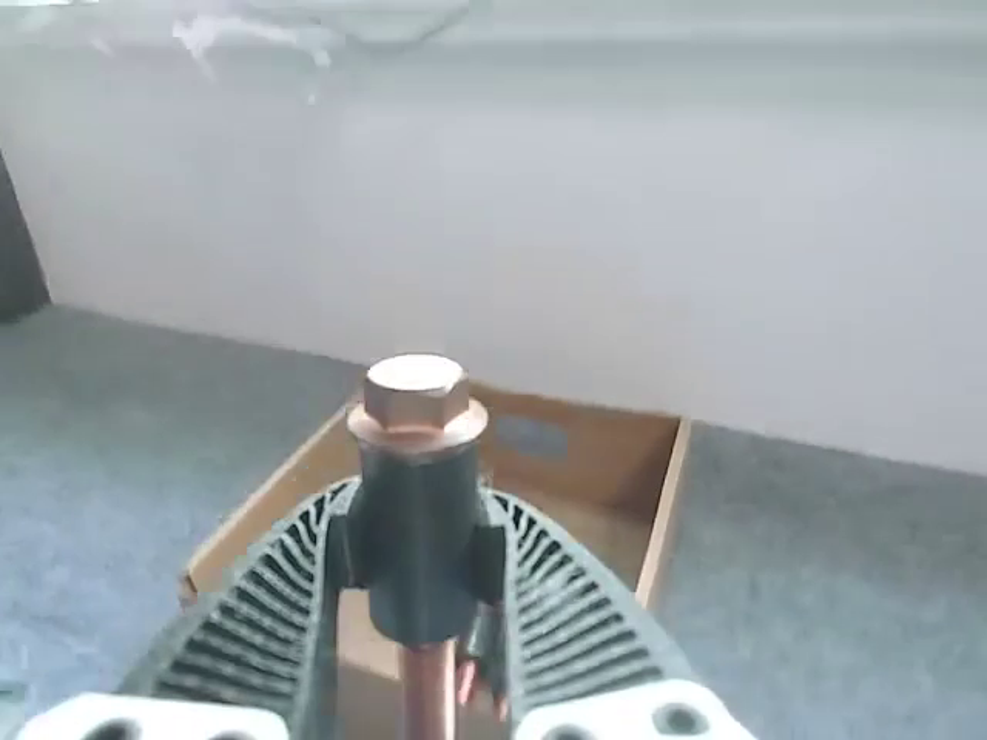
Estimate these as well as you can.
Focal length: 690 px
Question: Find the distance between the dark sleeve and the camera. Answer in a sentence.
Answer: The distance from the camera to the dark sleeve is 11 centimetres.

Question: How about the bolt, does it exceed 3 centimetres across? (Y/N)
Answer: N

